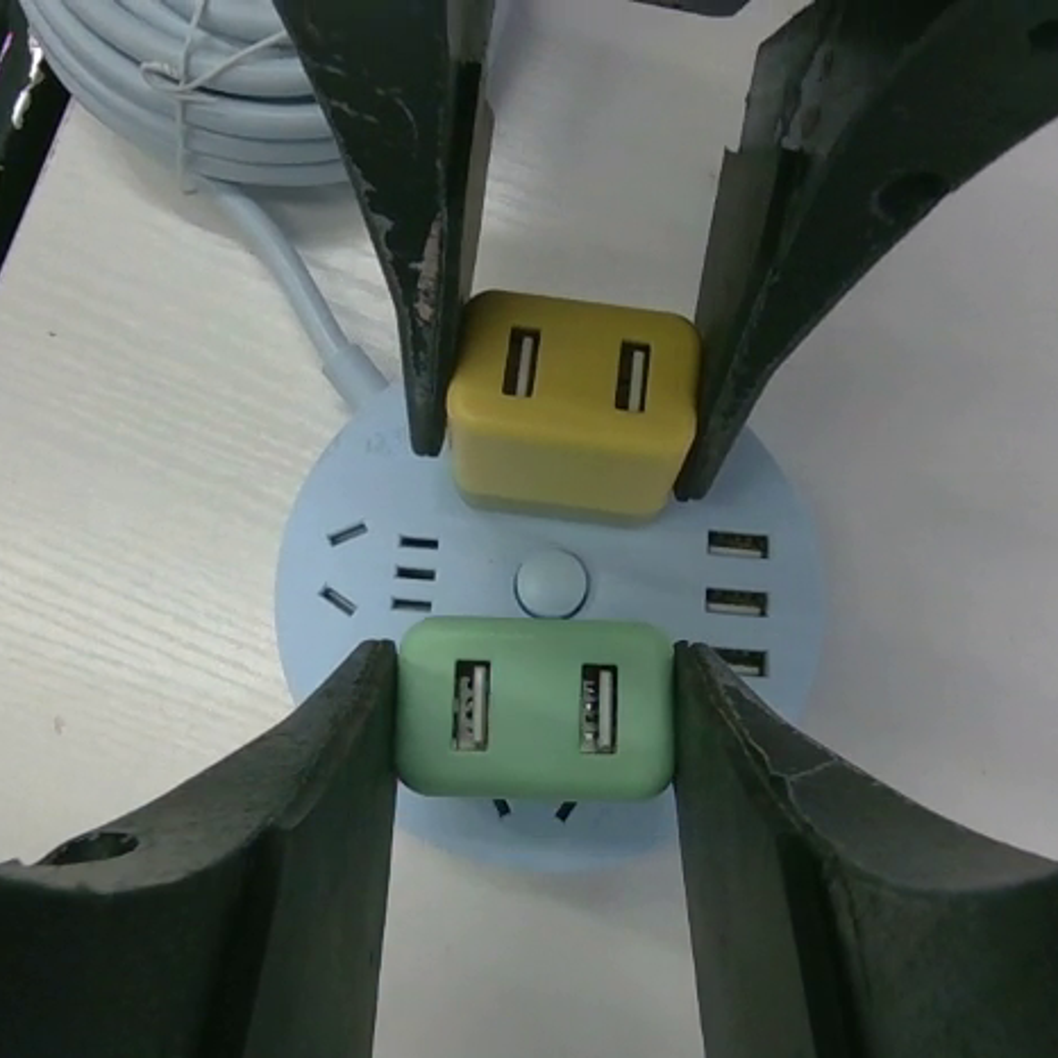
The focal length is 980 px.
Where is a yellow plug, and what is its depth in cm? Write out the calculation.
Location: (575, 380)
Edges: (447, 393), (696, 421)
Apparent size = √((696 - 447)² + (421 - 393)²) = 251 px
Real size ≈ 4.0 cm
Distance = focal length × real size / apparent size = 980 × 4.0 / 251 = 15.6 cm
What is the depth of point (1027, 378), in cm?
23.9
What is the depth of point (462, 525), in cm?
20.1
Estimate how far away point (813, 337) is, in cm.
23.7
